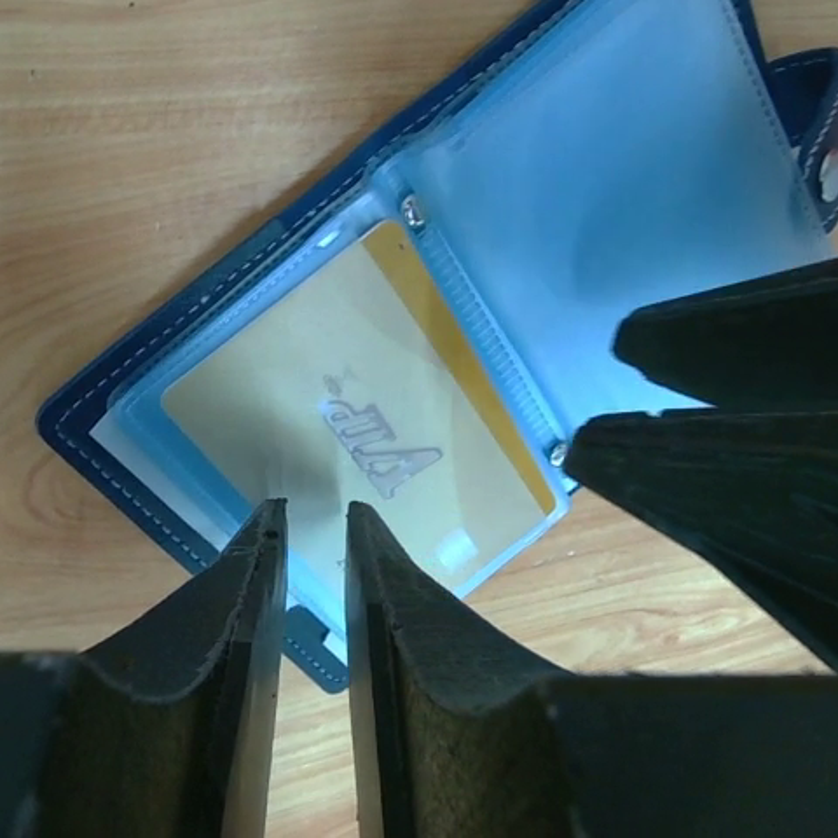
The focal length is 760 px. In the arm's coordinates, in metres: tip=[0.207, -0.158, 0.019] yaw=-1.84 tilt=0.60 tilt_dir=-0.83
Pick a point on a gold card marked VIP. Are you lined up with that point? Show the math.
Gold card marked VIP: pixel (353, 419)
Spot straight below the gripper: (298, 493)
Gap right in the image ≈ 0.011 m
Gap up in the image ≈ 0.016 m
Image right, in the arm's axes = (cos(yaw), sin(yaw)) = (cos(-1.84), sin(-1.84)) = (-0.266, -0.964)
Image up, in the arm's axes = (-sin(yaw), cos(yaw)) = (0.964, -0.266)
Move = gap right × image right + gap up × image up = 0.011 × (-0.266, -0.964) + 0.016 × (0.964, -0.266) = (0.012, -0.015) m
Target = tip + move = (0.207, -0.158) + (0.012, -0.015) = (0.219, -0.173) m
Distance to move = √(0.012² + (-0.015)²) = 0.019 m
Lined up (within 0.02 m)? 0.019 < 0.02, so yes
